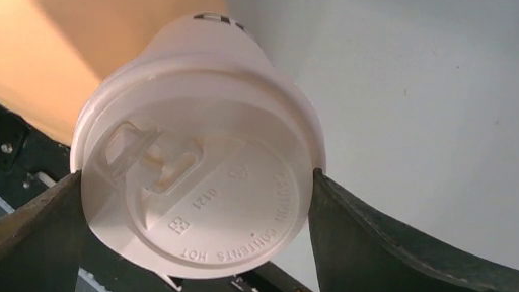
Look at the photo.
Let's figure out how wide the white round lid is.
Something like 7.4 cm.

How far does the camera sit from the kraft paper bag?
Roughly 21.1 cm from the viewpoint.

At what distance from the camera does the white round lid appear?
It's about 13.8 cm away.

